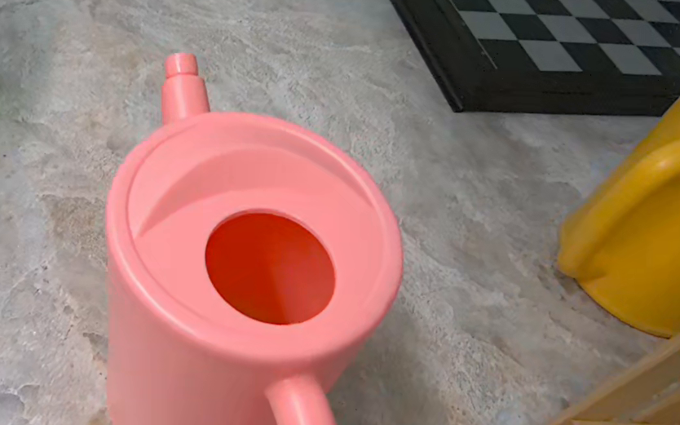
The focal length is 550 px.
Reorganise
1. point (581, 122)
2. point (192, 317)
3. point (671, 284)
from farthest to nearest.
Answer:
point (581, 122) → point (671, 284) → point (192, 317)

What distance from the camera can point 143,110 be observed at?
1.164 feet

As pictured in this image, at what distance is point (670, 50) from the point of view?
0.53m

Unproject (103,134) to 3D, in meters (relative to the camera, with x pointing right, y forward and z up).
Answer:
(-0.150, 0.330, 0.048)

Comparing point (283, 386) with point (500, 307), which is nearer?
point (283, 386)

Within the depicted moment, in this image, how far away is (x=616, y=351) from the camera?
0.35 meters

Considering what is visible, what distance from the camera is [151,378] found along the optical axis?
0.546ft

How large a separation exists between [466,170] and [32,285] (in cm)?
28.7

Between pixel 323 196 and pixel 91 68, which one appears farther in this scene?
pixel 91 68

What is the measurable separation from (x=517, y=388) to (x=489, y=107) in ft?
0.70

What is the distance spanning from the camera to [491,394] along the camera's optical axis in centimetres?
30.1

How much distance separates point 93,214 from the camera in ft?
0.95

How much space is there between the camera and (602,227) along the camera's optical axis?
0.34m

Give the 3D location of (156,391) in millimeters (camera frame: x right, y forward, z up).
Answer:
(-60, 169, -55)

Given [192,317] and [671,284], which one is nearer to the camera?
[192,317]

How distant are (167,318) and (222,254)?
34 mm

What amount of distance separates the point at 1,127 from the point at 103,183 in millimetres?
78

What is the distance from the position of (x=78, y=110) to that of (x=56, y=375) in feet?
0.58

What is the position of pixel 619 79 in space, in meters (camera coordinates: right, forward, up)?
(0.194, 0.485, 0.089)

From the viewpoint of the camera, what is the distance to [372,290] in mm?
172

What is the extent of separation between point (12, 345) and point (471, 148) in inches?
12.65

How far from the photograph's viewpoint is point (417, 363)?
29.8cm

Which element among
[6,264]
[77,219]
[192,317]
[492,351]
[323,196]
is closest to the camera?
[192,317]
